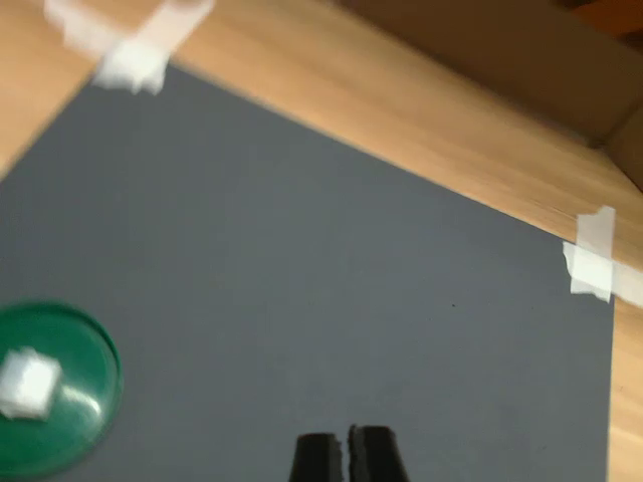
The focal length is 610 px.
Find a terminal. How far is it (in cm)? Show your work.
Pixel: (29, 385)
Edge pixels: (30, 348), (30, 418)
Size in pixels = 418 − 348 = 70 px
Actual size ≈ 3.6 cm
Depth = focal length × actual size ÷ size in pixels = 610 × 3.6 ÷ 70 = 31.4 cm
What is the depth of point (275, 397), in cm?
33.5
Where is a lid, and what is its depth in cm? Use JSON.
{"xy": [80, 422], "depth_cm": 30.0}
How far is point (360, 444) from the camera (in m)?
0.102
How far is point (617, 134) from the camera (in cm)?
50.0
